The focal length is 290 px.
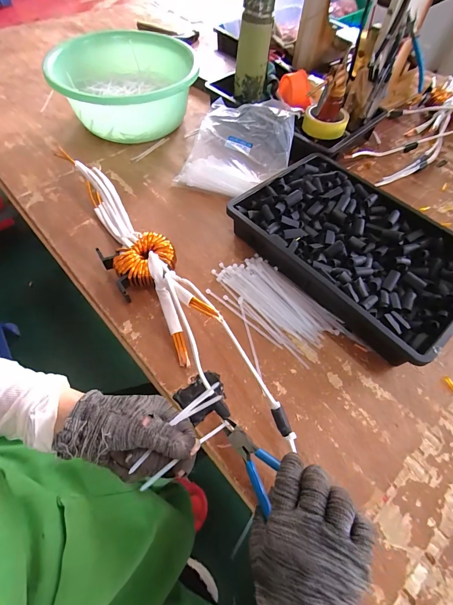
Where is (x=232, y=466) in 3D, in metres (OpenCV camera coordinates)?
(0.007, 0.191, 0.343)

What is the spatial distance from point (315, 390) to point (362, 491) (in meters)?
0.12

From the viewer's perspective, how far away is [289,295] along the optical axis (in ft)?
1.54

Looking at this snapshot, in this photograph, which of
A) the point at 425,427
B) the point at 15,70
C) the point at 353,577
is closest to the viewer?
the point at 353,577

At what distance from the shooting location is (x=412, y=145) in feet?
2.29

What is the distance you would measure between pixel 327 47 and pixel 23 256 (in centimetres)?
154.7

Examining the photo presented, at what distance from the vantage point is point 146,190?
1.943 ft

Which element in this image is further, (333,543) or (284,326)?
(284,326)

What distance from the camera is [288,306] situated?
0.46 m

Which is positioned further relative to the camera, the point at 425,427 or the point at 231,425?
the point at 425,427

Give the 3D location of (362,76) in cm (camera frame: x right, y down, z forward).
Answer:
(28.4, -47.0, 61.6)

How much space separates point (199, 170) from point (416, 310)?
458 mm

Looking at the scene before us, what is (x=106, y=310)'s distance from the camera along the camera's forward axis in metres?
0.44

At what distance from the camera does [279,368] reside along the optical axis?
412 mm

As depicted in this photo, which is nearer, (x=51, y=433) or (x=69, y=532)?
(x=51, y=433)

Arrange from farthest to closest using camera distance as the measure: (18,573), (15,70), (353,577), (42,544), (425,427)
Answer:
(15,70), (425,427), (42,544), (18,573), (353,577)

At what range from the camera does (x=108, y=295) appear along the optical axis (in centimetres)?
45.8

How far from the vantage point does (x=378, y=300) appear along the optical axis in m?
0.42

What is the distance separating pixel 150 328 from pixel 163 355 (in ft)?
0.16

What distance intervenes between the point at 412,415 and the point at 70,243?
58.1 centimetres

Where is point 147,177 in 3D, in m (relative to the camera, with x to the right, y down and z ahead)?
(-0.162, -0.256, 0.606)

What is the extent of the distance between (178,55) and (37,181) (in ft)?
1.45

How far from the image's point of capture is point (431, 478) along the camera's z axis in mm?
349
